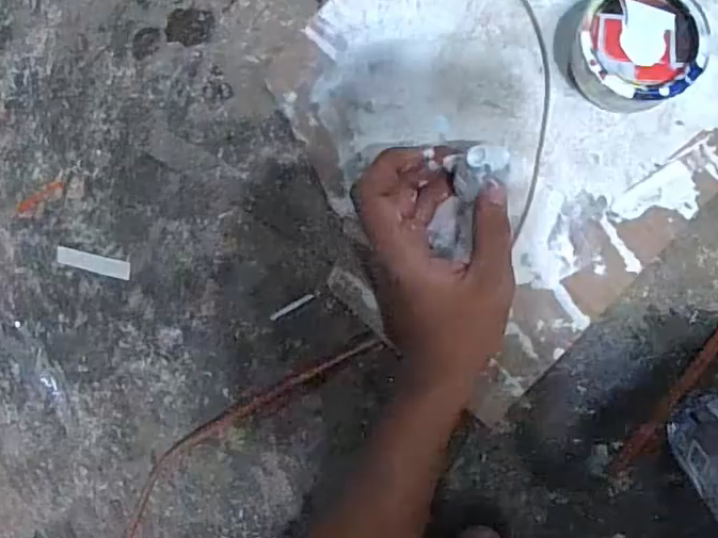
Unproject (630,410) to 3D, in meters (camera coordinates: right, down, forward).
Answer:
(0.187, 0.100, 0.420)

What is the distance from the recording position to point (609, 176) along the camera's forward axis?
0.394m

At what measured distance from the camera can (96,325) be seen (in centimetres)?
48.1

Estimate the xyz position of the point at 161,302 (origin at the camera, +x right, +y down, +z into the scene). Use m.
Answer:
(-0.148, 0.021, 0.469)

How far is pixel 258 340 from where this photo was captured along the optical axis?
0.459 metres

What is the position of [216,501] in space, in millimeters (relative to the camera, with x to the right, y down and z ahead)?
(-121, 172, 484)

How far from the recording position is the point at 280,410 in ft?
1.529

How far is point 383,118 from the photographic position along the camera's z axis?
0.418 meters

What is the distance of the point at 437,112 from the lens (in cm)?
41.1

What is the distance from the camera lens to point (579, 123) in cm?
39.5

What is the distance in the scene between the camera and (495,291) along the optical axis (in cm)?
36.0

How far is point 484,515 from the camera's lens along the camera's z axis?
44.8cm
